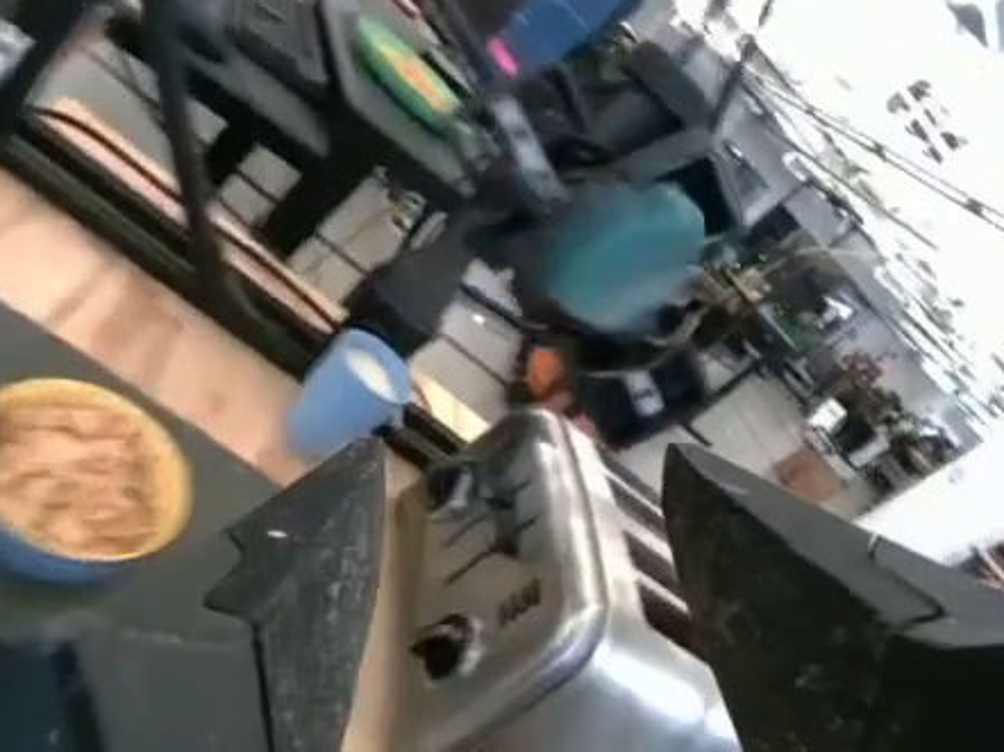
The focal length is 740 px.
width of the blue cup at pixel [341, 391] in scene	8.0cm
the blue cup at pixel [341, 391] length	12.7cm
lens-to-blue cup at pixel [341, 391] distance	61.4cm
